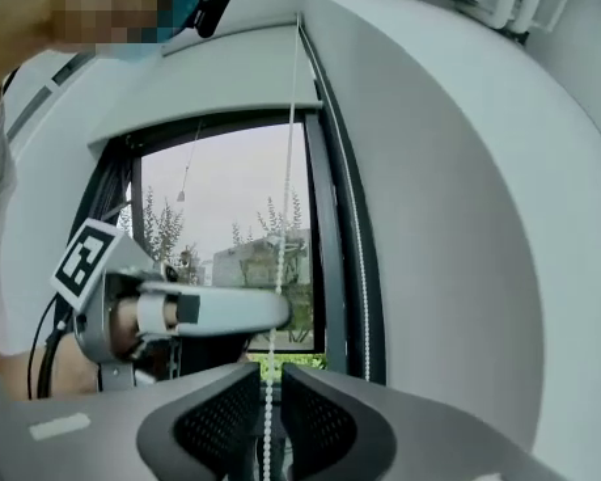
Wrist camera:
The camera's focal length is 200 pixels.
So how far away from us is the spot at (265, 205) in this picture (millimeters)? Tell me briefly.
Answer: Maybe 605mm.
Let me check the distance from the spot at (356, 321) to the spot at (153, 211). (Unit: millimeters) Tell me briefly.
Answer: Estimated: 729mm.
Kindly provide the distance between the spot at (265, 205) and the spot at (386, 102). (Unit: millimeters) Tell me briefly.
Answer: Roughly 446mm.
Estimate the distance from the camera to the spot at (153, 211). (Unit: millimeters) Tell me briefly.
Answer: Around 601mm.
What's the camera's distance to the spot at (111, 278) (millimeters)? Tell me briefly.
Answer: 87mm from the camera.
